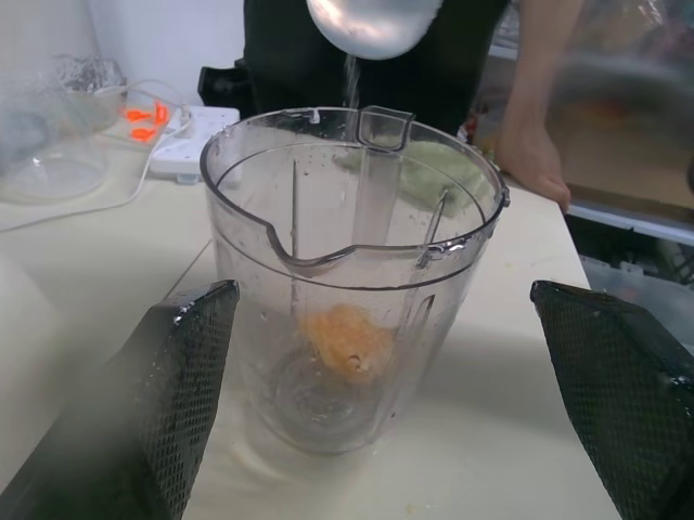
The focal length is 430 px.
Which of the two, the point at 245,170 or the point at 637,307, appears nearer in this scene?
the point at 637,307

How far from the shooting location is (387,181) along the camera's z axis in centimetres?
23.4

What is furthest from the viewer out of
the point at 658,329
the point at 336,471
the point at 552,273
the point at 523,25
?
the point at 523,25

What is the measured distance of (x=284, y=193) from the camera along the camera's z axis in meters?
0.235

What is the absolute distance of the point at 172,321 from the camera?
0.225ft

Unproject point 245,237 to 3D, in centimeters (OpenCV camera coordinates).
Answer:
(-3.2, -0.7, 14.3)

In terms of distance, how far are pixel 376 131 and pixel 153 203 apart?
0.313 m

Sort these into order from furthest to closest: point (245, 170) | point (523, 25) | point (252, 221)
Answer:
point (523, 25) > point (245, 170) > point (252, 221)

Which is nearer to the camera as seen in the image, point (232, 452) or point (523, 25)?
point (232, 452)

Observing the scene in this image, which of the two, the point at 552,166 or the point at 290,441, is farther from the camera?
the point at 552,166

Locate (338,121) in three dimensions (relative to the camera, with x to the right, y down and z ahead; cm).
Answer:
(-0.2, -7.2, 22.5)

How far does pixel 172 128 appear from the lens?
55.0cm

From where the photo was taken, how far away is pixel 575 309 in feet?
0.265

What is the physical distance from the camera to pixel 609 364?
7.0 centimetres

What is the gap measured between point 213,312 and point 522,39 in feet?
1.926

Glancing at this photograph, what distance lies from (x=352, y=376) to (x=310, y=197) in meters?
0.103

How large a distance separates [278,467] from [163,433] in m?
0.207

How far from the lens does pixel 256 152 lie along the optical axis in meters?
0.208

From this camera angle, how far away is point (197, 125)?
57.2cm

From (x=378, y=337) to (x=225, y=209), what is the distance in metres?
0.079

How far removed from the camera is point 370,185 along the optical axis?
23.9 cm

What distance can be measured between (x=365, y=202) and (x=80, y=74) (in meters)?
0.549

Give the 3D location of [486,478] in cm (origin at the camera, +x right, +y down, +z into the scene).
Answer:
(8.4, 12.8, 24.7)
